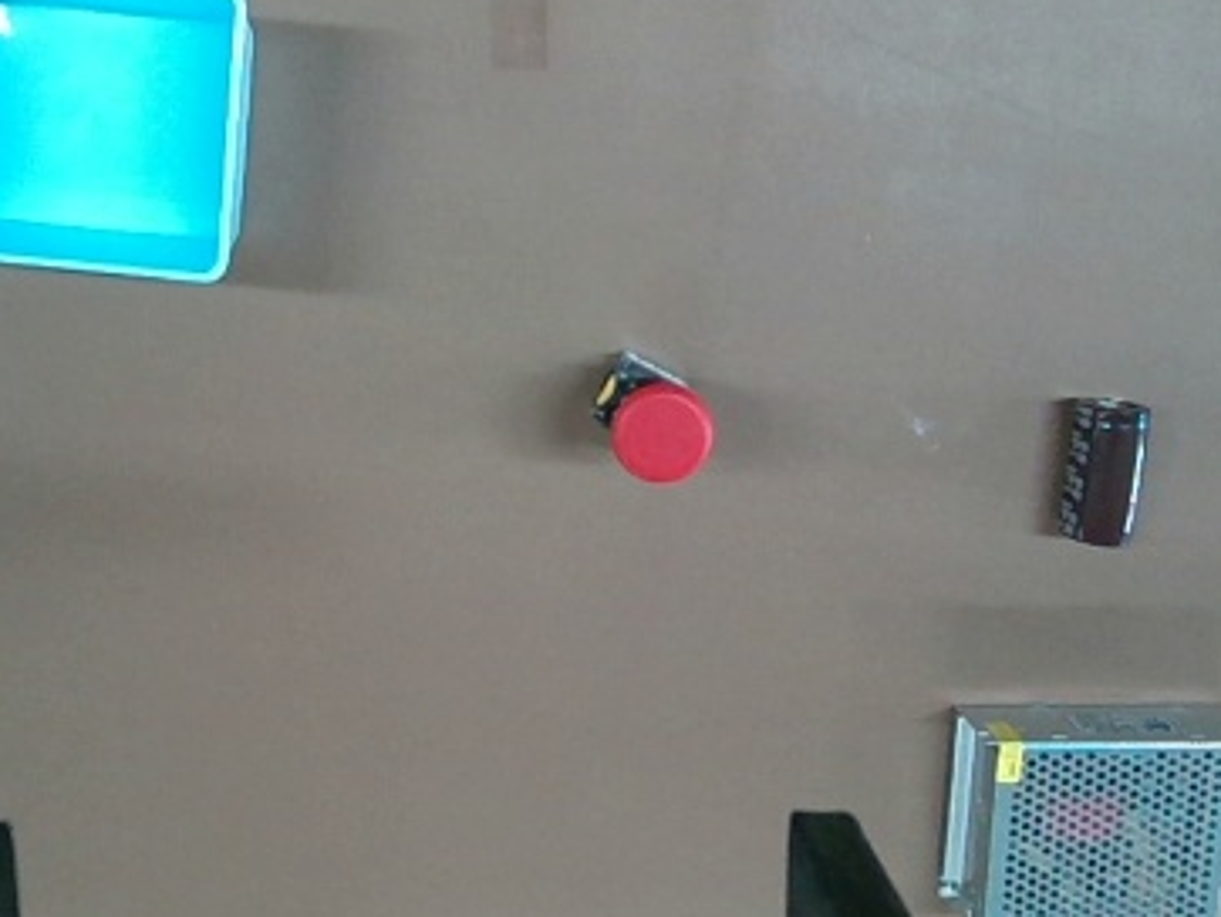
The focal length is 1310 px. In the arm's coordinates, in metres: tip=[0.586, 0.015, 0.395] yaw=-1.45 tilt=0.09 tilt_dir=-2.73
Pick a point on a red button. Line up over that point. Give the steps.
Red button: pixel (666, 426)
Spot straight below the gripper: (444, 335)
Offset right in the picture ≈ 0.084 m
Offset up in the picture ≈ -0.026 m
Picture right, in the arm's axes = (cos(yaw), sin(yaw)) = (cos(-1.45), sin(-1.45)) = (0.121, -0.993)
Picture up, in the arm's axes = (-sin(yaw), cos(yaw)) = (0.993, 0.121)
Move = offset right × picture right + offset up × picture up = 0.084 × (0.121, -0.993) + (-0.026) × (0.993, 0.121) = (-0.016, -0.087) m
New position = tip + move = (0.586, 0.015) + (-0.016, -0.087) = (0.570, -0.072) m
Length of the move = √((-0.016)² + (-0.087)²) = 0.088 m
Already lined up (within 0.02 m)? 0.088 ≥ 0.02, so no
